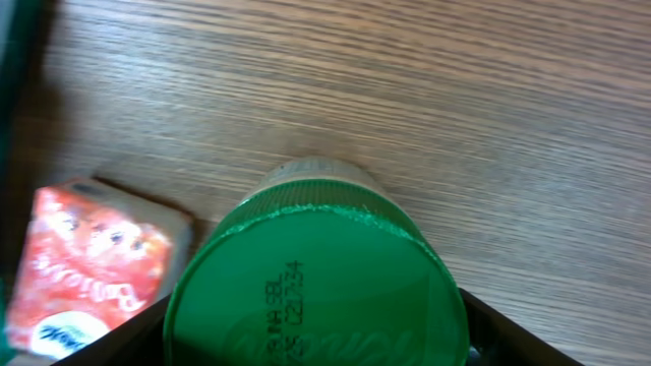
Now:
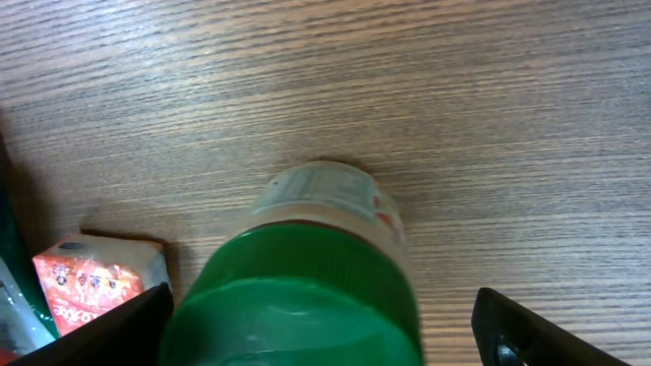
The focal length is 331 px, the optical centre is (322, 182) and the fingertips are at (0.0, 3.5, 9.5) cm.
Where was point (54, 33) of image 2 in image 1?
out of view
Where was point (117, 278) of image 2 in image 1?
[145, 238]
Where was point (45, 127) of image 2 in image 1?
[112, 50]
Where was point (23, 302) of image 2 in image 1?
out of view
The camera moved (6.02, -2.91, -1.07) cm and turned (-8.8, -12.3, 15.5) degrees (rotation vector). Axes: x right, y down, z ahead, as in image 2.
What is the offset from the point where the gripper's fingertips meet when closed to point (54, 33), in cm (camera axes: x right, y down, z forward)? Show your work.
Same point in image 1: out of view, so can't triangulate
Depth by eye ≈ 14.0 cm
Right of the camera ≈ -11.5 cm
Down from the camera ≈ -6.4 cm
Offset = (right, down, depth) − fingertips = (-11.5, -6.4, 14.0) − (0.0, 3.5, 9.5) = (-11.5, -9.9, 4.5) cm
Is that point where the fingertips would close? no
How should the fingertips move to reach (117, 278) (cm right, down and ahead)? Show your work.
Same point in image 1: (145, 238)
Lens distortion: small
Without the rotation = (145, 238) rotated by (8.8, 12.3, -15.5) degrees = (242, 216)
Shift in x = 242 − 117 = 125 px
Pixels from centre = 242 − 322 = -80 px
Depth = (focal length × move right − pixels from centre × move ahead) / shift = (331 × 6.02 − (-80) × (-1.07)) / 125 = (1992.62 − 85.6) / 125 = 1907.02 / 125 = 15.3 cm
Right of the camera = (x − centre x) × depth / focal length = (117 − 322) × 15.3 / 331 = -9.5 cm
Down from the camera = (y − centre y) × depth / focal length = (278 − 182) × 15.3 / 331 = 4.4 cm
Offset = (right, down, depth) − fingertips = (-9.5, 4.4, 15.3) − (0.0, 3.5, 9.5) = (-9.5, 0.9, 5.8) cm
Is that point where the fingertips would close? no
